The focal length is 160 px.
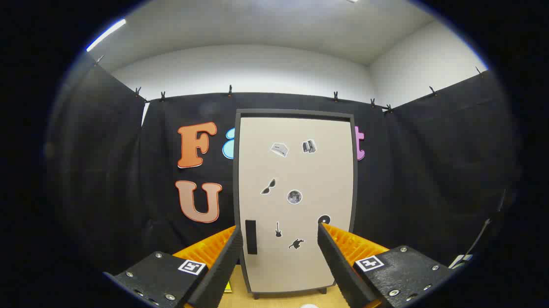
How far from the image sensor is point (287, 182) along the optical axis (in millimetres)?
440

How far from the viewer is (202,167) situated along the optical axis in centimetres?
89.7

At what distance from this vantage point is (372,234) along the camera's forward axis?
3.410 ft

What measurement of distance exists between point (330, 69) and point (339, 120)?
150.0cm

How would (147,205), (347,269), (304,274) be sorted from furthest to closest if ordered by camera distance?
1. (147,205)
2. (304,274)
3. (347,269)

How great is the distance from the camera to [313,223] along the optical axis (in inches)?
16.73

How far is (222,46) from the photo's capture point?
1.388 metres

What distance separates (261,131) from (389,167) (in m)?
1.148

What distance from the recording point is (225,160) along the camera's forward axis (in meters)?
0.929

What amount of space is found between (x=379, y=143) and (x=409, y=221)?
0.785 meters

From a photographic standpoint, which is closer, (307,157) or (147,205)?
(307,157)

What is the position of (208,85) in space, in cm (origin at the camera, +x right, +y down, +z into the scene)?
(-61.4, -73.1, 128.0)

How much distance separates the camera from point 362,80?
1.560 meters

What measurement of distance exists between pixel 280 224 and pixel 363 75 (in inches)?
84.02

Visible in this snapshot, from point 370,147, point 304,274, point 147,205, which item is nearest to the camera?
point 304,274

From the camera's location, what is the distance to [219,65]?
1.336m

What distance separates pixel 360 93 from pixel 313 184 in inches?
64.18

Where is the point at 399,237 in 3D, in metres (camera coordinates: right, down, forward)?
(0.925, 0.704, 0.756)

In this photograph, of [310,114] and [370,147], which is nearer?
[310,114]

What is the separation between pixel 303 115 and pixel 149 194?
1079mm

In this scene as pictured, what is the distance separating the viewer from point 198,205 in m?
0.843

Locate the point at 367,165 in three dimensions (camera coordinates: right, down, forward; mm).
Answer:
(757, 102, 1164)

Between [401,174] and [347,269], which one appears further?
[401,174]
